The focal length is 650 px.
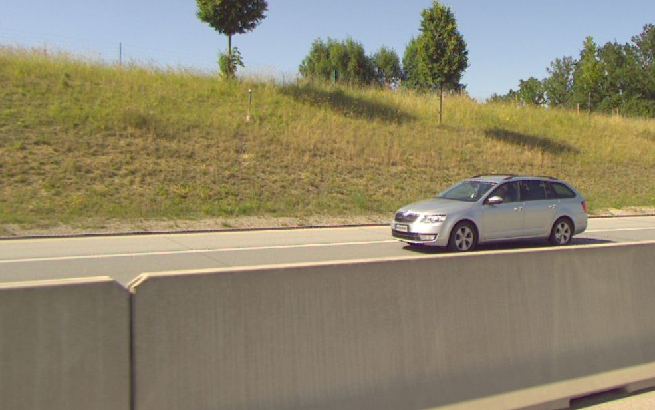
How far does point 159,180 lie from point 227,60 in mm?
10745

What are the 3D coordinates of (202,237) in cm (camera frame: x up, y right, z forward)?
(-63, -259, 1403)

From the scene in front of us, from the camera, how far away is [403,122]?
2906 centimetres

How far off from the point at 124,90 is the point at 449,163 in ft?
41.5

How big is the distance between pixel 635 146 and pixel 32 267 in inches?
1227

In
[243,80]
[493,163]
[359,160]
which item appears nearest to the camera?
[359,160]

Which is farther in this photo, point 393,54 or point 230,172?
point 393,54

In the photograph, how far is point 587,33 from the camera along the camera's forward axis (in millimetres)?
35996

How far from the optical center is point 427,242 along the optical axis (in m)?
13.6

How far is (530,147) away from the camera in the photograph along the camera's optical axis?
29683 mm

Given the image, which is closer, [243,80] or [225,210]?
[225,210]

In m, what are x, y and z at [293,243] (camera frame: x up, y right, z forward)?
(-0.72, -0.66, 13.18)

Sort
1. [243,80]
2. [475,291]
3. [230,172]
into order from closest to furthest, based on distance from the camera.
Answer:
[475,291] → [230,172] → [243,80]

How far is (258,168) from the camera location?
22173 mm

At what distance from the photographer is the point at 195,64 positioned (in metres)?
29.5

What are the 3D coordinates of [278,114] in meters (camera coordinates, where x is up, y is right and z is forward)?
(3.54, -1.96, 26.56)

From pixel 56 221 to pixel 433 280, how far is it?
46.1ft

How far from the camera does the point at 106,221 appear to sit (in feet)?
54.5

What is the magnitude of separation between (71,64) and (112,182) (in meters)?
9.61

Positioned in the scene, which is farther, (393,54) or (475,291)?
(393,54)

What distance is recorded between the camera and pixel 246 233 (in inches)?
577

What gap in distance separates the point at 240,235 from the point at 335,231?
7.22ft

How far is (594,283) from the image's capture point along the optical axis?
467 cm
